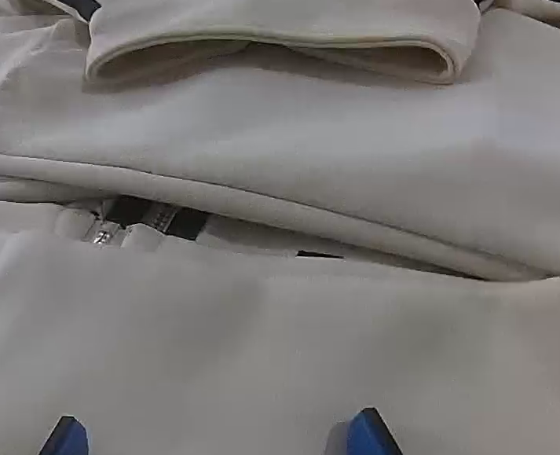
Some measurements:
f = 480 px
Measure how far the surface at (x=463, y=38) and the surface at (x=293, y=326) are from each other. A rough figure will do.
I get 16 centimeters.
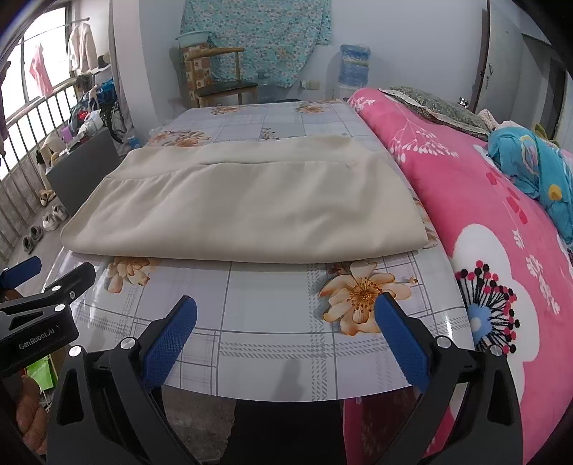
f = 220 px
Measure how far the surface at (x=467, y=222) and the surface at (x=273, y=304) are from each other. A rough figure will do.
I get 28 centimeters.
